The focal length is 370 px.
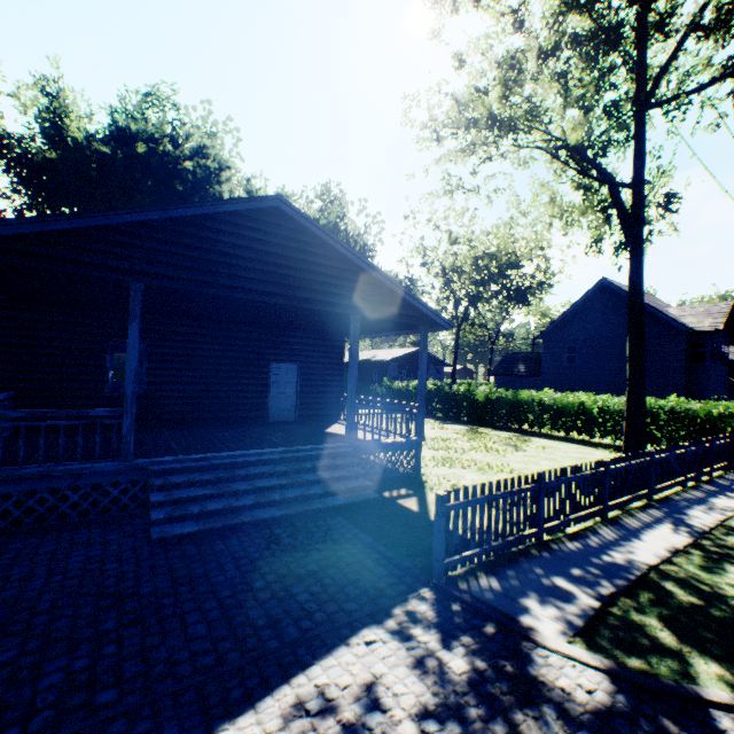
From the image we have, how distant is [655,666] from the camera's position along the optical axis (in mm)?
3715

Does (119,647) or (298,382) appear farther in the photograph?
(298,382)

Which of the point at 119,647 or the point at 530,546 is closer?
the point at 119,647

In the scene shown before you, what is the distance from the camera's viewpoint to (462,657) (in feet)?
12.5

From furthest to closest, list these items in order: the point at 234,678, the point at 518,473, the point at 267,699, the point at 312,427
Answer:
1. the point at 312,427
2. the point at 518,473
3. the point at 234,678
4. the point at 267,699

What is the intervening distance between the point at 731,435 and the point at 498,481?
1361 cm

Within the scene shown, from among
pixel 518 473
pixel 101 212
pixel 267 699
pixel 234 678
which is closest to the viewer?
pixel 267 699

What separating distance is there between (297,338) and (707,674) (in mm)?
12869

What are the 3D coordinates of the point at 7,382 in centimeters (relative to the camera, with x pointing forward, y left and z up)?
(966, 947, -41)

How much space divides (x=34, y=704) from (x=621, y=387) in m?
33.4

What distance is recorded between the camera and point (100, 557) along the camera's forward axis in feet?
18.1

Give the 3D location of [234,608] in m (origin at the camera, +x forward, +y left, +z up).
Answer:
(4.48, 1.62, -2.95)

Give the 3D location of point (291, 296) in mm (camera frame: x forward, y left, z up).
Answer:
(8773, 1796, 1686)

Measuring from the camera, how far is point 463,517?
5.55 metres

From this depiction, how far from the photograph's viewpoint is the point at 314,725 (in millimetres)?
3008

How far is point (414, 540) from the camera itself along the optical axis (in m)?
6.55

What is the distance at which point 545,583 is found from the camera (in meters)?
5.18

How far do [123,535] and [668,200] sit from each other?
21009mm

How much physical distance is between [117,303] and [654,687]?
1199cm

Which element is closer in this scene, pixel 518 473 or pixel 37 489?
pixel 37 489

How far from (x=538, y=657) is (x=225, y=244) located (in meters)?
8.50

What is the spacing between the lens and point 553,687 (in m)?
3.46

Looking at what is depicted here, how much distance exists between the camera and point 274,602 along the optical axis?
463cm
